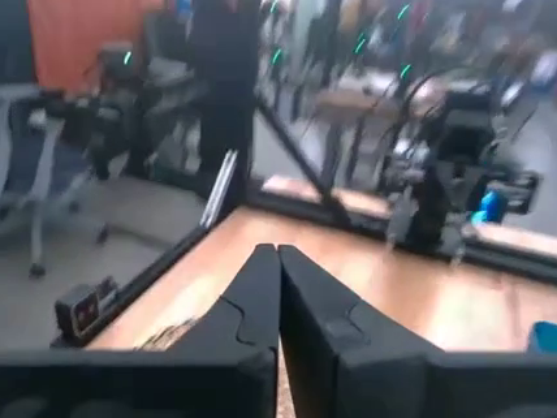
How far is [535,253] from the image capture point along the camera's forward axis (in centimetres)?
77.9

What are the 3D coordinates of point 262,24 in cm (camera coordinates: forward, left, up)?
(72.4, 2.9, 31.9)

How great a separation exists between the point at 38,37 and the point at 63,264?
1.198 m

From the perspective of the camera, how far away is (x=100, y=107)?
0.715 m

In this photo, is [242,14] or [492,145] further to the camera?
[242,14]

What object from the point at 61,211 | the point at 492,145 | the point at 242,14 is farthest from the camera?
the point at 61,211

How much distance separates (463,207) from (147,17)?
284.7 centimetres

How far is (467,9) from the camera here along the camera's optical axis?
382.2 centimetres

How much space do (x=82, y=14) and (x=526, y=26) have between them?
12.034 feet

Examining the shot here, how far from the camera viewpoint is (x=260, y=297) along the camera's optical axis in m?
0.076

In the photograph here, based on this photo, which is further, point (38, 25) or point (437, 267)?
point (38, 25)

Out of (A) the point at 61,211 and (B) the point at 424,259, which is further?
(A) the point at 61,211

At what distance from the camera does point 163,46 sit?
9.253ft

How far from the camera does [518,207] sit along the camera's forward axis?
0.560 m

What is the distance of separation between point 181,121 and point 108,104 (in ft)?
0.967

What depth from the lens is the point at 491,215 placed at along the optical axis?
0.571 metres

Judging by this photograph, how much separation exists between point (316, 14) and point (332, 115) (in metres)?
1.592

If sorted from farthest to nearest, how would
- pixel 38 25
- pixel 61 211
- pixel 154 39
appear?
pixel 154 39 > pixel 61 211 > pixel 38 25

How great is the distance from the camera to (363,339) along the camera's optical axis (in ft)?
0.209

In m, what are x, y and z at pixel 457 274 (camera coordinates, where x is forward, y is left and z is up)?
(0.726, -0.294, -0.108)

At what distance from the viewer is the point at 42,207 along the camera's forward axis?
1.948 m

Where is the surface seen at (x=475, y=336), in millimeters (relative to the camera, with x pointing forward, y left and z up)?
(581, -258, -168)

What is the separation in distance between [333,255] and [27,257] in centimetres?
184.8
